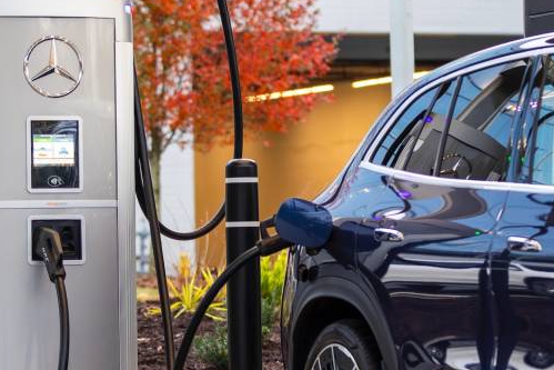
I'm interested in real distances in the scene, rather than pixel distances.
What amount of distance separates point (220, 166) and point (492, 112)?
2529 centimetres

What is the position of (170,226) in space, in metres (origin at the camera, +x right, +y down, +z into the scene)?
(-1.37, 0.53, 26.39)

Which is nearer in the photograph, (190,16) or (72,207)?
(72,207)

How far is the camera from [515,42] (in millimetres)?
7591

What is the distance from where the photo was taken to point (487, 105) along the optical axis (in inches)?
296

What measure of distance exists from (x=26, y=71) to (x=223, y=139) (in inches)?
674

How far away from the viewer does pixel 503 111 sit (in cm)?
738

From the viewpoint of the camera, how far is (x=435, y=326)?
7.31m

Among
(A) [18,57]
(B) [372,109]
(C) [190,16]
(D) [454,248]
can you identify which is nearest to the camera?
(D) [454,248]

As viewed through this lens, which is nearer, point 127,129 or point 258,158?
point 127,129

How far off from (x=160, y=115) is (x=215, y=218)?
1383cm

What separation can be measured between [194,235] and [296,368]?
45.6 inches

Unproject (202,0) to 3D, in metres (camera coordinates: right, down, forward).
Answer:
(-0.84, -2.08, 23.13)

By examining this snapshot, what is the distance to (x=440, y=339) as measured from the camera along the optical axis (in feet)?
23.9

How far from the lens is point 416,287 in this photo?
743cm

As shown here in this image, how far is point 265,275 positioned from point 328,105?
65.1ft

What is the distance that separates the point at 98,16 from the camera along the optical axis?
29.6 ft

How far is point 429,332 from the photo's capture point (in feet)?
24.1

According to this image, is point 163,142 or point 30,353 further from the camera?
point 163,142

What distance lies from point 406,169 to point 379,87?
2600 centimetres

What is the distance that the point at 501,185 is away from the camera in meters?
7.15

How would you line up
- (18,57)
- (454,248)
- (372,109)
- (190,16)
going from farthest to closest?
(372,109) → (190,16) → (18,57) → (454,248)

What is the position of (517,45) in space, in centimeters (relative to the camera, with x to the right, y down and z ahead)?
(89, -52, 752)
